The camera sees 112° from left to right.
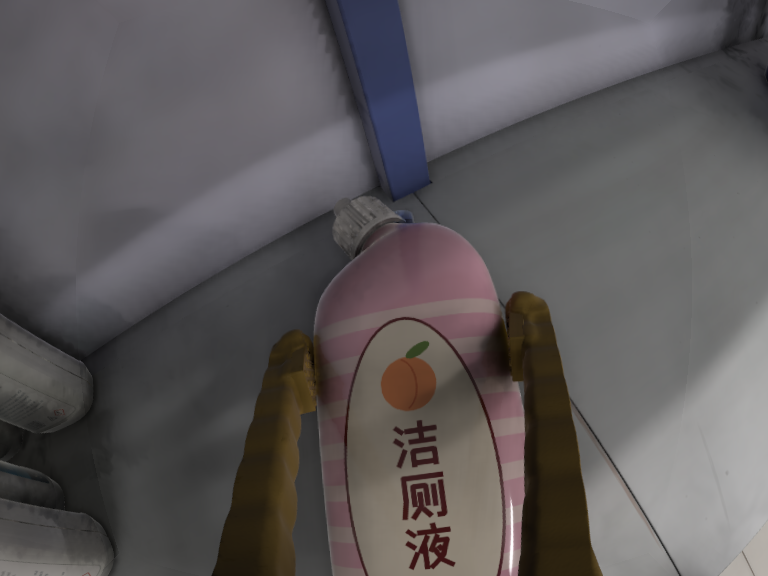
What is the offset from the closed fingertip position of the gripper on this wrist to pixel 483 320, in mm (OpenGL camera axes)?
(27, 10, 24)

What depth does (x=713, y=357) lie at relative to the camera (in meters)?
0.164

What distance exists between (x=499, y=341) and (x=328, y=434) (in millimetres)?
75

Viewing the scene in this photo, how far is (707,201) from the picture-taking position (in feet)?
0.699

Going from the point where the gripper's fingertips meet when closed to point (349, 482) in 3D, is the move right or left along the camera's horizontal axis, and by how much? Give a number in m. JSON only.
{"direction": "left", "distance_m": 0.024}

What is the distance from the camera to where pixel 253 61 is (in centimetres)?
16.6

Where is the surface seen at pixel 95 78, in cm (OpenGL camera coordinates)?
(-13.5, 9.8, -13.0)

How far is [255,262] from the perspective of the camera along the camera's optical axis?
26.1 centimetres

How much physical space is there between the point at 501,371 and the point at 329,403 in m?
0.066

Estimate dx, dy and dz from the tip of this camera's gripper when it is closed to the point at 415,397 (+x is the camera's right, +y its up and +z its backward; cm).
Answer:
(0.0, -1.7, 3.7)

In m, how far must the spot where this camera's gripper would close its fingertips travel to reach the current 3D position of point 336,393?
0.044

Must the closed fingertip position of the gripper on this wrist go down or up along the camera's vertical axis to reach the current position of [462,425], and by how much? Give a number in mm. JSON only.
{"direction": "down", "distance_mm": 25}

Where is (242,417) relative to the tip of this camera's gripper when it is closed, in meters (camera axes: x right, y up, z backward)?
(-0.092, -0.052, -0.033)

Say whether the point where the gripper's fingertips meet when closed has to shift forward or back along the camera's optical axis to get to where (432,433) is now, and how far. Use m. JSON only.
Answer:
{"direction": "back", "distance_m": 0.044}

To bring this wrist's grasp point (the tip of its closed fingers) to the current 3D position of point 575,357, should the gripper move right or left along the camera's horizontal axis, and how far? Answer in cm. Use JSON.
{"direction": "right", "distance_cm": 8.9}

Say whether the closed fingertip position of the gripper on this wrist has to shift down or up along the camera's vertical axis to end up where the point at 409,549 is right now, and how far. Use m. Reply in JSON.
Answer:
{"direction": "down", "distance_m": 0.066}

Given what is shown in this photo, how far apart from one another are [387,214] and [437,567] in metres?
0.152

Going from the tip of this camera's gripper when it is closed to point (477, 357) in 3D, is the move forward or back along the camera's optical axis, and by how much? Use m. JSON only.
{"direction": "back", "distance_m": 0.032}

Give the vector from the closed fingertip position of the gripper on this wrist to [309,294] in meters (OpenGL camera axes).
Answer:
(-0.057, 0.018, -0.066)

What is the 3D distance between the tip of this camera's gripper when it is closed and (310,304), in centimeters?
8.5
